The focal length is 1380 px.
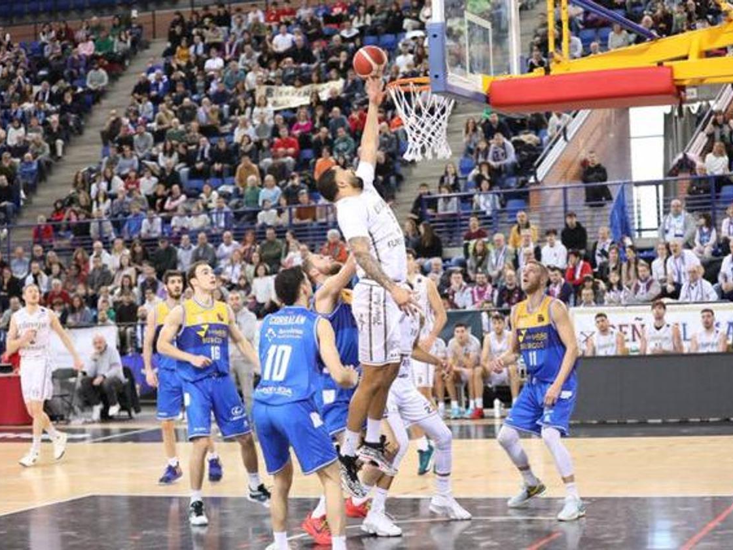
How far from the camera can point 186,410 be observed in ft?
39.2

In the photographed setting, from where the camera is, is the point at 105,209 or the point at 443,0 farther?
the point at 105,209

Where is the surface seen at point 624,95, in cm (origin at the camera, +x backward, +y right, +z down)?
(-1317, 247, -172)

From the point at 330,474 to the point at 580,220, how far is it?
1544cm

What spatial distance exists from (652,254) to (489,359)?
12.4ft

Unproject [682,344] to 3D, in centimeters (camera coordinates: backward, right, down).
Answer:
(-1917, 439, 97)

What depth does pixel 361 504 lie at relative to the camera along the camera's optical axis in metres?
11.0

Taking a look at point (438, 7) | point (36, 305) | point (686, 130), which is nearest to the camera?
point (438, 7)

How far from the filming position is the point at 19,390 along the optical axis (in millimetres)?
22216

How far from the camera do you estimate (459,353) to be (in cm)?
2068

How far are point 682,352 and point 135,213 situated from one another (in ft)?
42.0

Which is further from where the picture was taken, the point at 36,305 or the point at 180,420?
the point at 180,420

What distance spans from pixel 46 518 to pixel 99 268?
1470 centimetres

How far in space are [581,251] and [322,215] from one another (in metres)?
5.77

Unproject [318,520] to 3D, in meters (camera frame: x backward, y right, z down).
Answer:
(-10.22, -0.36, 1.82)

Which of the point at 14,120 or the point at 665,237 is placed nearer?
the point at 665,237

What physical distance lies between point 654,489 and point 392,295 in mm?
4032

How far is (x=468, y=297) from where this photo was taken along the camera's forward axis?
21948 mm

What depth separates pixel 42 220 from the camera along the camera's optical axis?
2921cm

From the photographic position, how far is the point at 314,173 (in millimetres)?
26416

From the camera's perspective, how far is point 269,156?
2802 centimetres

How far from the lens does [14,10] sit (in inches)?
1577

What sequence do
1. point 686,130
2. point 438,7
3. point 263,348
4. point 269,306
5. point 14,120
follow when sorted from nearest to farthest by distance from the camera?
point 263,348 → point 438,7 → point 269,306 → point 686,130 → point 14,120
